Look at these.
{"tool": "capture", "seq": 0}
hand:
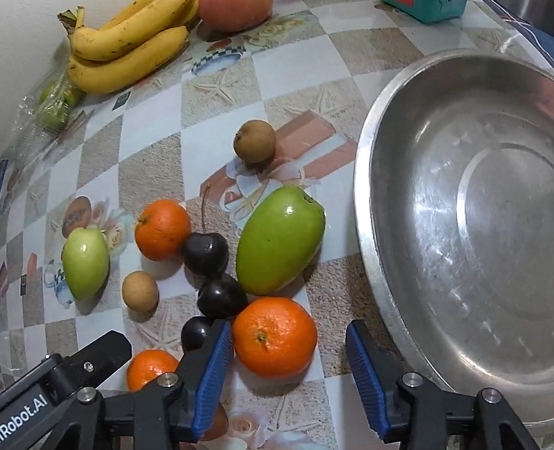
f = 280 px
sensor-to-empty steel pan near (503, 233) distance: 12.5 centimetres
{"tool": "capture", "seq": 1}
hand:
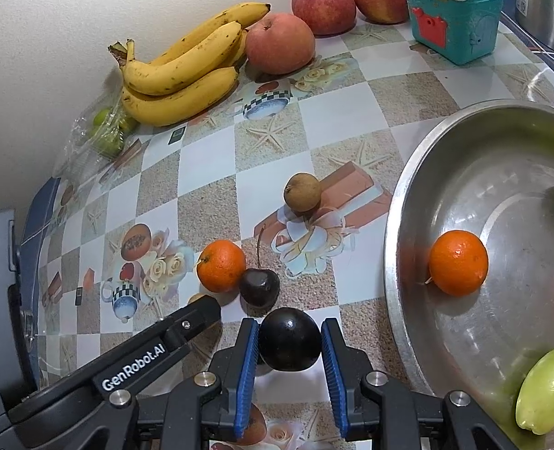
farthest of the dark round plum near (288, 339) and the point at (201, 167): The point at (201, 167)
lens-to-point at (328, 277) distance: 18.1 centimetres
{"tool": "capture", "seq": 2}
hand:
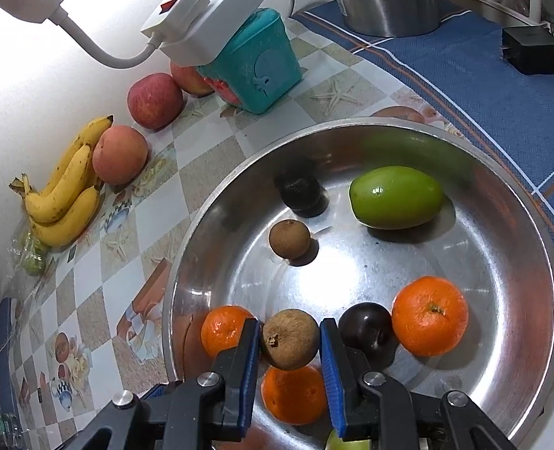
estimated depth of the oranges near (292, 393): 11.7 centimetres
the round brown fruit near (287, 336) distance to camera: 10.7 centimetres
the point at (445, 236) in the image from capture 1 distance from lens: 13.5 centimetres
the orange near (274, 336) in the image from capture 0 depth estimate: 11.4 centimetres
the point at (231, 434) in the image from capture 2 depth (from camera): 6.0 centimetres
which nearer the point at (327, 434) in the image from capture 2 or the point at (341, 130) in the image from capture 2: The point at (327, 434) in the image from capture 2
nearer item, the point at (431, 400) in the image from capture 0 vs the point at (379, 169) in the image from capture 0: The point at (431, 400) in the image from capture 0
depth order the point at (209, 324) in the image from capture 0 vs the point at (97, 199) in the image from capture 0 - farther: The point at (97, 199) in the image from capture 0
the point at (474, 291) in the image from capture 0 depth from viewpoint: 12.1 centimetres
